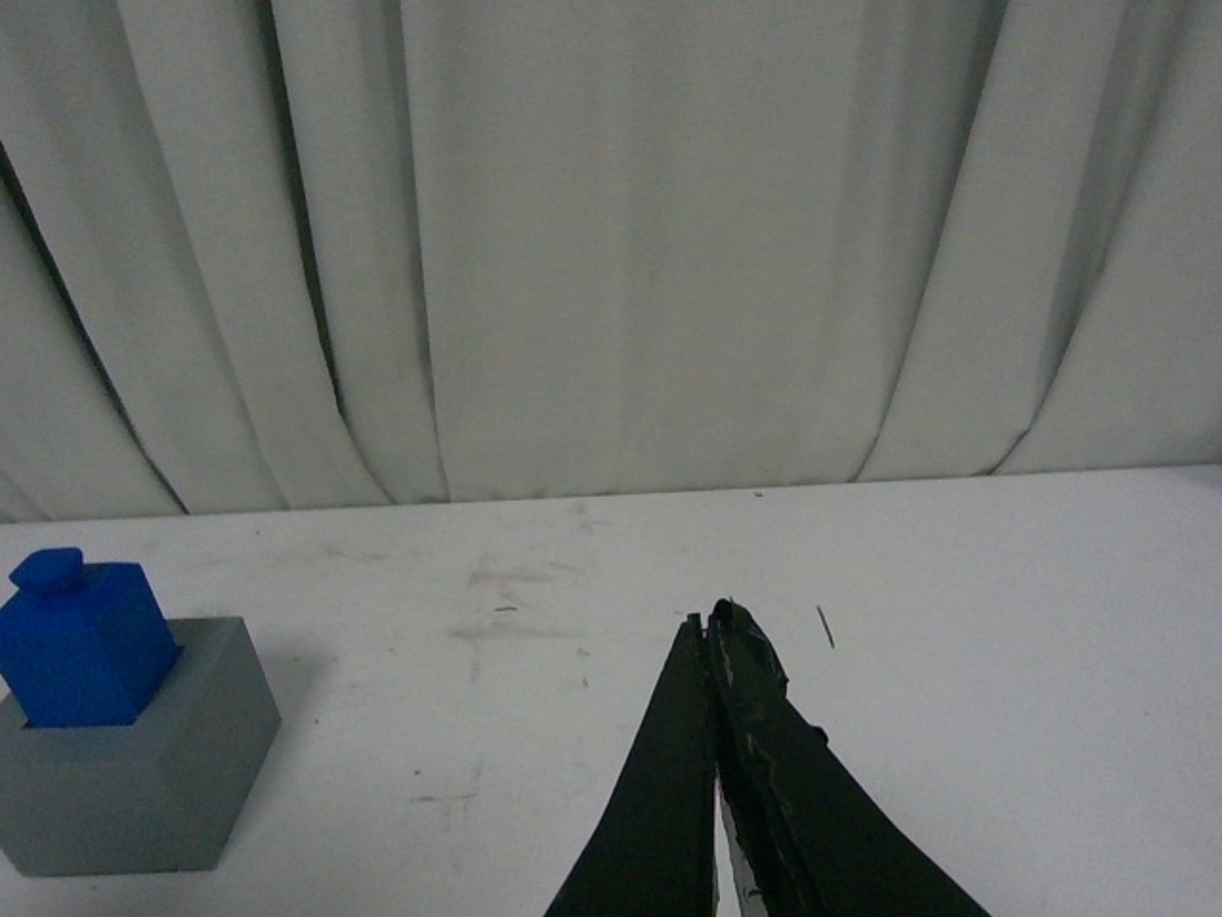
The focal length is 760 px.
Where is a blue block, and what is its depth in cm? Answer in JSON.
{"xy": [86, 640], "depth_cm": 31.0}
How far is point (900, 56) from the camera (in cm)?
44.0
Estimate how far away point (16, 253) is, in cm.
46.6
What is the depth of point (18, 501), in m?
0.60
